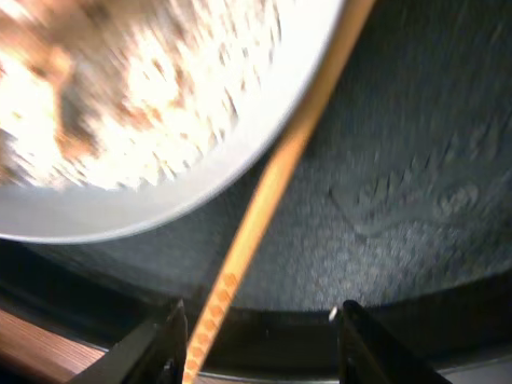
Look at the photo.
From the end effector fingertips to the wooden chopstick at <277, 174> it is 0.044 m.
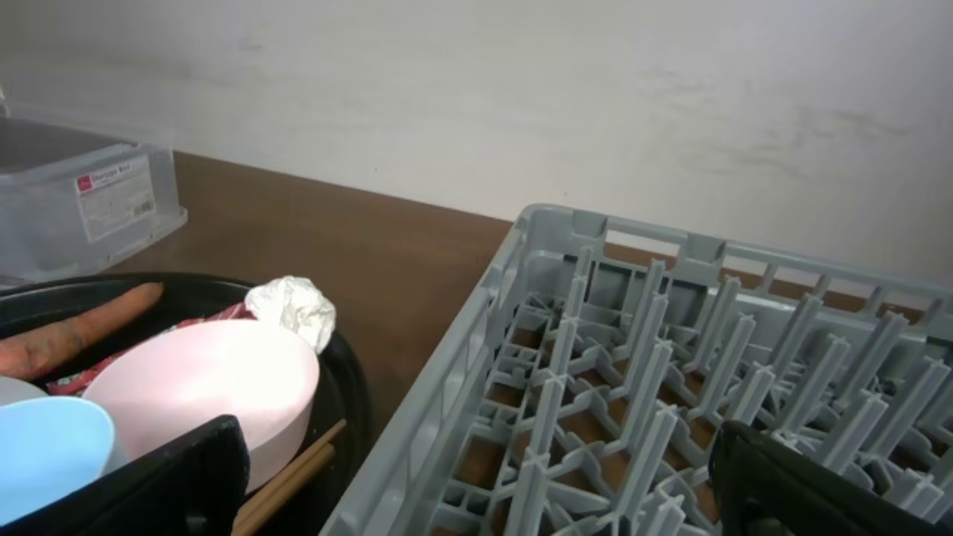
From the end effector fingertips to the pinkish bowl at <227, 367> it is 0.274 m.
